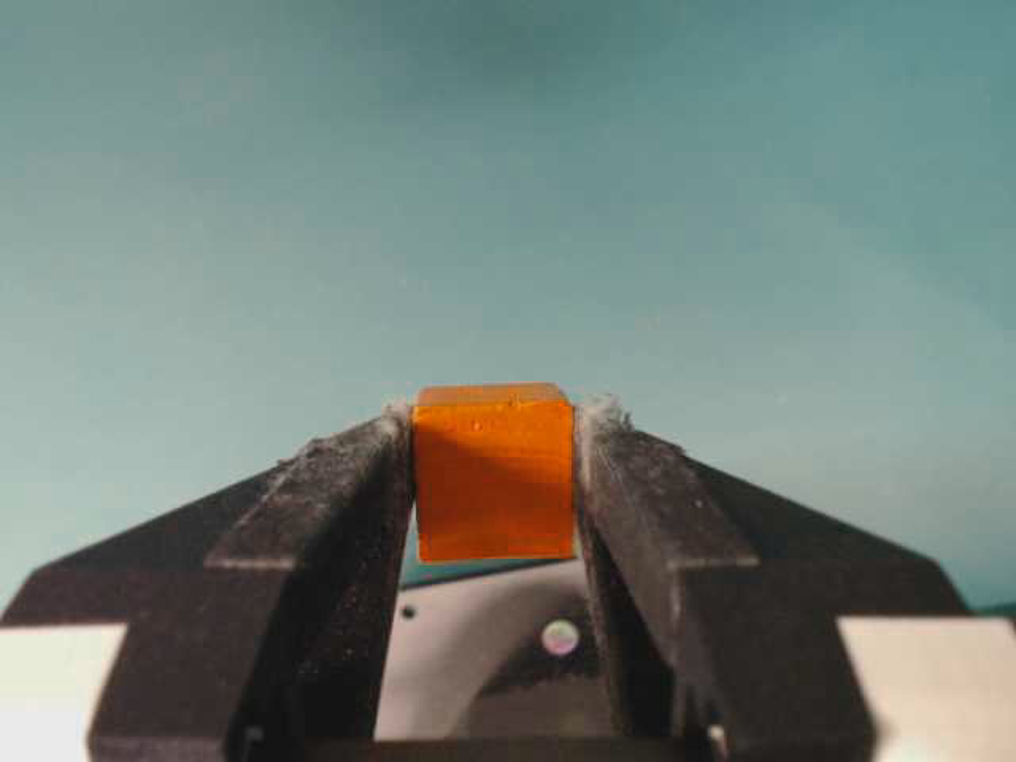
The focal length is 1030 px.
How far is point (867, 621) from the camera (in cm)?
7.9
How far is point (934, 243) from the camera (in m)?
0.304
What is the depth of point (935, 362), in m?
0.306
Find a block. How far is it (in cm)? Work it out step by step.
Position in the image: (492, 445)
Edges: (416, 474), (571, 469)
Apparent size = √((571 − 416)² + (474 − 469)²) = 155 px
Real size ≈ 2.2 cm
Depth = focal length × real size / apparent size = 1030 × 2.2 / 155 = 14.6 cm
